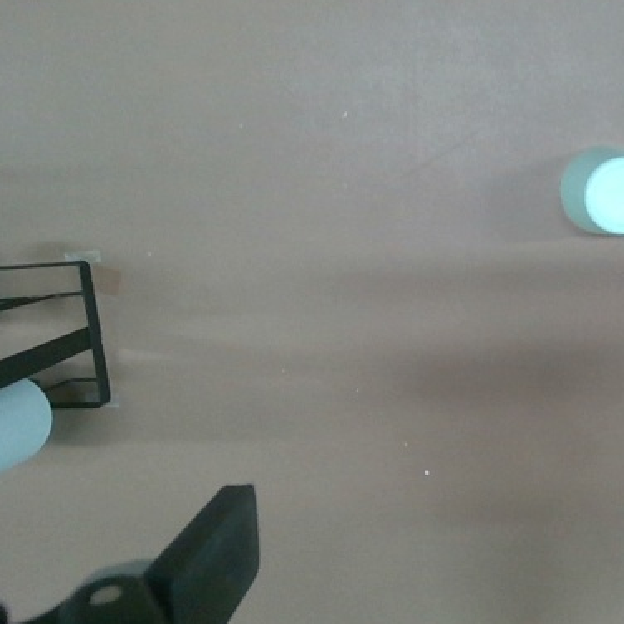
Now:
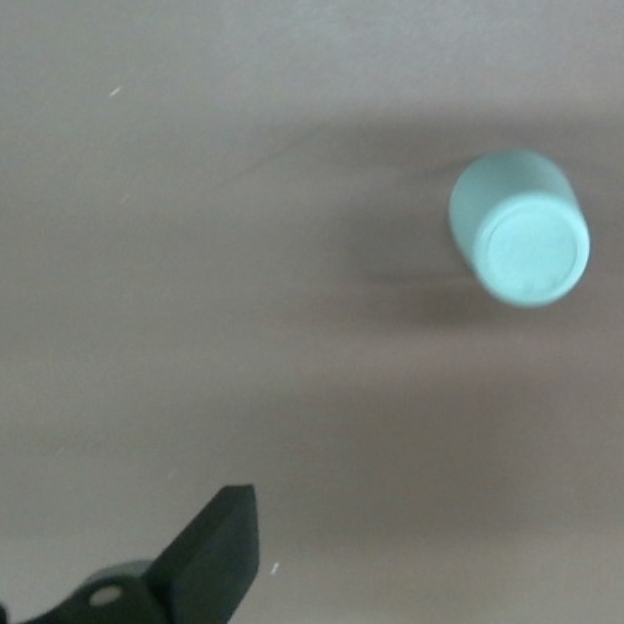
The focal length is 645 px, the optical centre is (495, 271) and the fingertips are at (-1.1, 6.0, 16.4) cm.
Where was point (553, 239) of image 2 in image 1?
out of view
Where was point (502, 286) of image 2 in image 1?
[601, 219]
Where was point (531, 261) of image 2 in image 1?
[621, 200]
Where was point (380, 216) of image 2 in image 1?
[512, 194]
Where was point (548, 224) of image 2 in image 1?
out of view
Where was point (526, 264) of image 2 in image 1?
[618, 203]
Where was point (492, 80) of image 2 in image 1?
[588, 99]
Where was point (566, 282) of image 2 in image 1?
out of view
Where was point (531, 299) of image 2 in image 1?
[621, 230]
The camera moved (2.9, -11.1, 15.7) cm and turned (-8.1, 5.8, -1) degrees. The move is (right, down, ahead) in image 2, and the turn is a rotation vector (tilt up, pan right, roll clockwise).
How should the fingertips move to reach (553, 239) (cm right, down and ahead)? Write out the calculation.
Same point in image 1: out of view, so can't triangulate
Depth by eye ≈ 30.7 cm
Right of the camera = (x - centre x) · depth / focal length = (553 - 495) · 30.7 / 645 = 2.8 cm
Down from the camera = (y - centre y) · depth / focal length = (239 - 271) · 30.7 / 645 = -1.5 cm
From the fingertips = (right, down, depth) - fingertips = (2.8, -1.5, 30.7) - (-1.1, 6.0, 16.4) = (3.9, -7.5, 14.3) cm
Between the fingers? no
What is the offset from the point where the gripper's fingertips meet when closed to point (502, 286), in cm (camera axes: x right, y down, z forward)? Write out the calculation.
Same point in image 1: (601, 219)
Lens distortion: small
With the camera's turn undone = (601, 219) rotated by (8.1, -5.8, 1) degrees = (538, 128)
Parallax in y = 128 - 286 = -158 px
Pixels from centre = 128 - 271 = -143 px
Depth = (focal length · move down - pixels from centre · move ahead) / parallax = (645 · (-11.1) - (-143) · 15.7) / (-158) = (-7159.5 - (-2245.1)) / (-158) = -4914.4 / (-158) = 31.1 cm
Right of the camera = (x - centre x) · depth / focal length = (502 - 495) · 31.1 / 645 = 0.3 cm
Down from the camera = (y - centre y) · depth / focal length = (286 - 271) · 31.1 / 645 = 0.7 cm
From the fingertips = (right, down, depth) - fingertips = (0.3, 0.7, 31.1) - (-1.1, 6.0, 16.4) = (1.4, -5.3, 14.7) cm
Between the fingers? no
